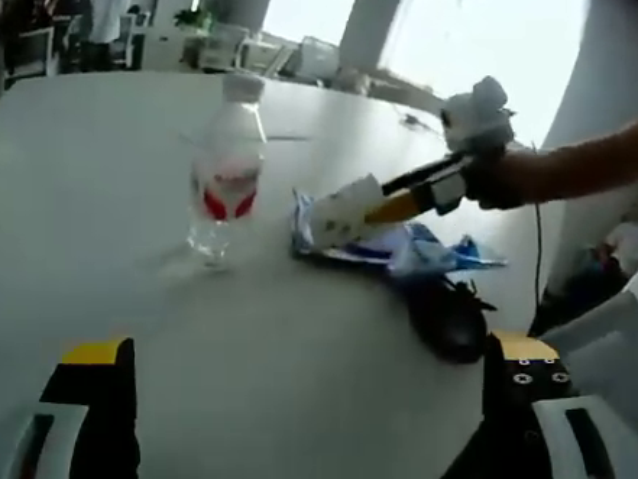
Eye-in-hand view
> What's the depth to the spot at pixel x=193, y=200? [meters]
0.239 meters.
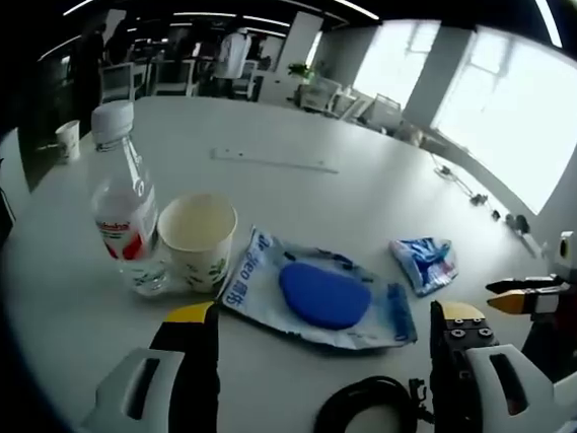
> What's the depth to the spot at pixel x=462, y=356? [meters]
0.047 meters.
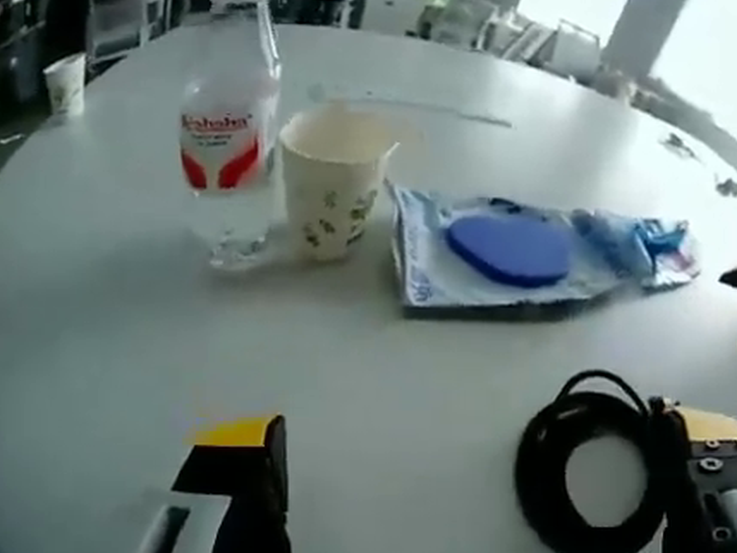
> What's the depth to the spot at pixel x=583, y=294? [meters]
0.233 meters.
